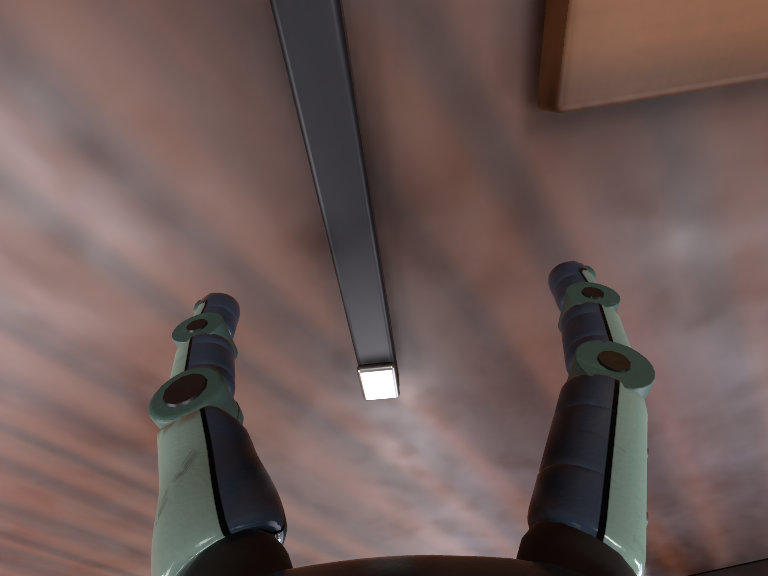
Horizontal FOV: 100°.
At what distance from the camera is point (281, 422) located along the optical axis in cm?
16.8

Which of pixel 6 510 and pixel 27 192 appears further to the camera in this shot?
pixel 6 510

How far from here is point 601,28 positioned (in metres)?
0.072

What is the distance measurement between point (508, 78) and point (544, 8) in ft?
0.052

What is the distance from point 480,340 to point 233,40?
0.131 m

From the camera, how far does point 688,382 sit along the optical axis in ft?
0.502

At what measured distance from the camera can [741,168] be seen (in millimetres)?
101

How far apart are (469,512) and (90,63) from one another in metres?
0.288

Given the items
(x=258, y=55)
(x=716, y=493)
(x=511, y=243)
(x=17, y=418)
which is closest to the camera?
(x=258, y=55)

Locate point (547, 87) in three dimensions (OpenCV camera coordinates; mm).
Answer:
(42, -52, 83)

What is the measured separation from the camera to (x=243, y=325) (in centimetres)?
13.4

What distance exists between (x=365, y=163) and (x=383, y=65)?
0.025 m

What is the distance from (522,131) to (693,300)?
10.2cm

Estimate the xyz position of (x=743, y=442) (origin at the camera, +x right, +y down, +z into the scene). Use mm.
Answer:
(199, 86, 179)

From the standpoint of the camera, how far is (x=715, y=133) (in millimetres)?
96

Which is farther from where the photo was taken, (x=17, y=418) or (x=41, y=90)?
(x=17, y=418)

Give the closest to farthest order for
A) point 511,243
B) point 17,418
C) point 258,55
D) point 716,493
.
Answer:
1. point 258,55
2. point 511,243
3. point 17,418
4. point 716,493

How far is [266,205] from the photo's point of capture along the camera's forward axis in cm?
10.7

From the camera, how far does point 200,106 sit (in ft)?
0.301

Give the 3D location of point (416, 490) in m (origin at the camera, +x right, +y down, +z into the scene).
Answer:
(0.021, 0.129, 0.205)

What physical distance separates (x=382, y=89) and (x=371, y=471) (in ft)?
0.640

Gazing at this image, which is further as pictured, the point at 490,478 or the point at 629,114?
the point at 490,478

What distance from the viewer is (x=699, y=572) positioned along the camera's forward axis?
0.917 feet
